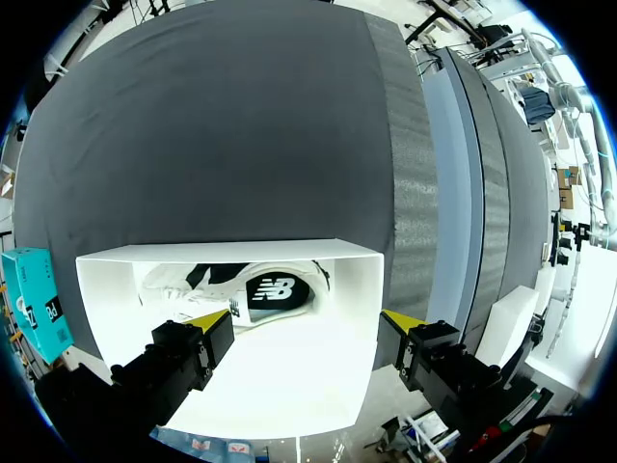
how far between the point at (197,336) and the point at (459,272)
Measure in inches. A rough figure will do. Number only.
27

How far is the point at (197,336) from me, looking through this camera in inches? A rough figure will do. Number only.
3

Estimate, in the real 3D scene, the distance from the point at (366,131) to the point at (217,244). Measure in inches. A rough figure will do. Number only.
13

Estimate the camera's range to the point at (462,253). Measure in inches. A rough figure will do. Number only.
20

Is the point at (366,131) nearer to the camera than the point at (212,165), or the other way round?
point at (212,165)

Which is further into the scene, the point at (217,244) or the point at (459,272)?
point at (459,272)

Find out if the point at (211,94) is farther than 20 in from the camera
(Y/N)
N

